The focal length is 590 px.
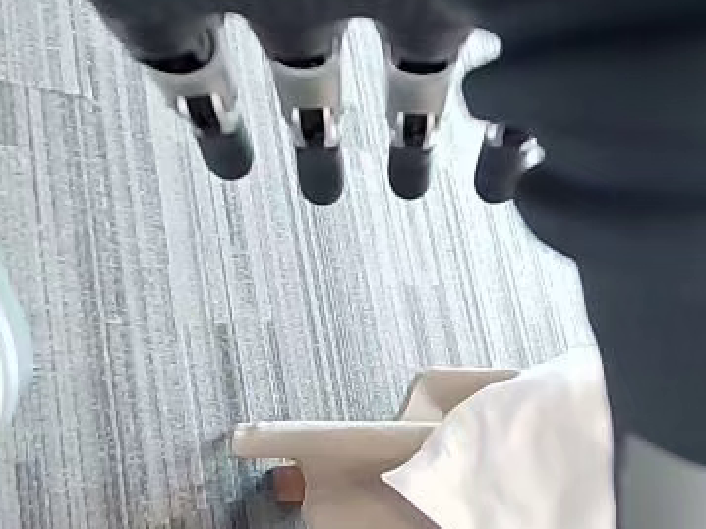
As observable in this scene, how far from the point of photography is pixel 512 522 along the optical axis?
1.230 ft

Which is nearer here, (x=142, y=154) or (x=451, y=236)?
(x=142, y=154)

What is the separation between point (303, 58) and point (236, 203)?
2.223 ft

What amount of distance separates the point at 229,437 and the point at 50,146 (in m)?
0.373

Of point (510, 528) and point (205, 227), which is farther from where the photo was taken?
point (205, 227)

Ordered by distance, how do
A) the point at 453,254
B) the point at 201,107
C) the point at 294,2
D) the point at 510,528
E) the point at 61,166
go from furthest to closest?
the point at 453,254, the point at 61,166, the point at 510,528, the point at 201,107, the point at 294,2

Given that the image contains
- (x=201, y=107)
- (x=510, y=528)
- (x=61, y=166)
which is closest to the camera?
(x=201, y=107)

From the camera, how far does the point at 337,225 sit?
887 mm

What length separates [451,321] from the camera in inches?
38.73

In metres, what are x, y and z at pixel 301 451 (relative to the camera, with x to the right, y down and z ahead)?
(-0.048, 0.180, 0.576)

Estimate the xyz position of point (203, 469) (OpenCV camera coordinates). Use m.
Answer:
(-0.162, 0.224, 0.661)

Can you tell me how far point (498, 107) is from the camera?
63mm

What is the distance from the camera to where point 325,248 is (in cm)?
86.0

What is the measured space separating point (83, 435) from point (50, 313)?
12.5 cm

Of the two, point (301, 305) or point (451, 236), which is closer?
point (301, 305)

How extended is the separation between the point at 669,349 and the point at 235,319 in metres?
0.707

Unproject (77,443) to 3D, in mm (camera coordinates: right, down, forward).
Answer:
(-267, 175, 595)

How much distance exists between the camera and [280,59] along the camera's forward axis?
129 millimetres

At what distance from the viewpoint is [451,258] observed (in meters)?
1.032

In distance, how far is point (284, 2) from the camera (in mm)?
87

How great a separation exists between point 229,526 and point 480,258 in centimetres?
63.5

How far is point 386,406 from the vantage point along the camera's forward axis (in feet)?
2.771

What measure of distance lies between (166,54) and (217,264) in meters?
0.638
